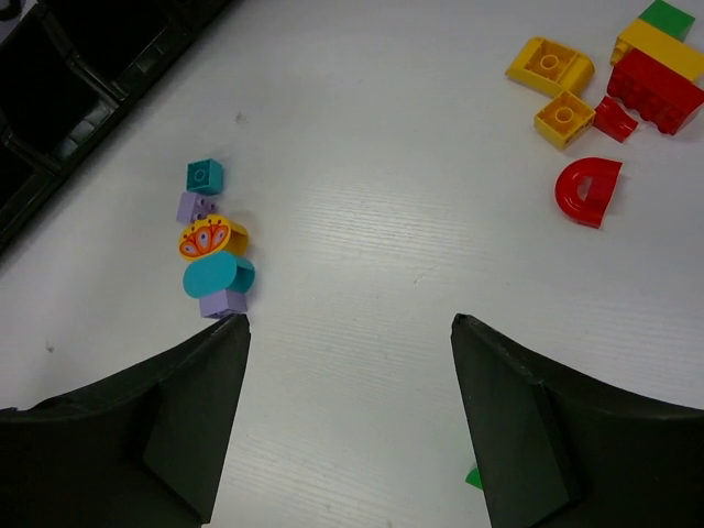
The move from the yellow square brick located at (565, 118) to the green brick located at (675, 22) in camera left/right, up/down and forward/back is 6 cm to the right, 6 cm up and 3 cm back.
To avoid the small red lego located at (666, 99), the gripper should sidestep left.
